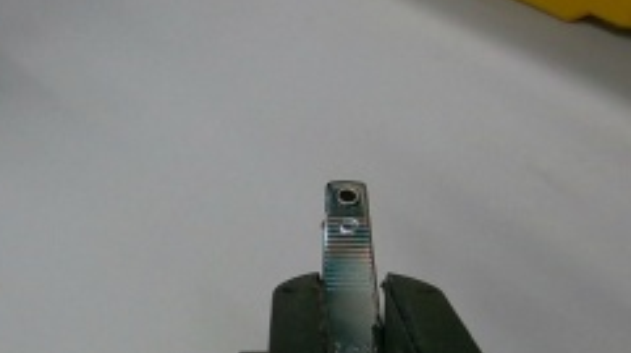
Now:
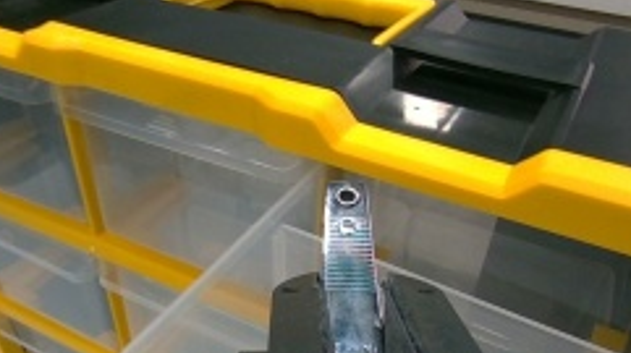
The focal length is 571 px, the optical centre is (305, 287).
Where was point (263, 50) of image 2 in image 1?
out of view
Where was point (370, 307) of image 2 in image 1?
moved
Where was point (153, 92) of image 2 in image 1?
out of view
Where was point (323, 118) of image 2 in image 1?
out of view
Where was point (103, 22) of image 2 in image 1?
out of view
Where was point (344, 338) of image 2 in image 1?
moved
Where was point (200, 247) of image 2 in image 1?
out of view
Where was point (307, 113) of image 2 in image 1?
out of view
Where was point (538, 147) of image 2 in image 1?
out of view
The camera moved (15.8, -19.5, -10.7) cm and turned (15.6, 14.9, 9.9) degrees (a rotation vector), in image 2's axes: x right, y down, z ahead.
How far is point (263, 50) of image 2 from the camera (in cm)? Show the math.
In image 1: out of view, so can't triangulate
Depth ≈ 20.7 cm
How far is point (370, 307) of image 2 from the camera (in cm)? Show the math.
In image 1: it moved, so can't triangulate
Depth ≈ 10.9 cm
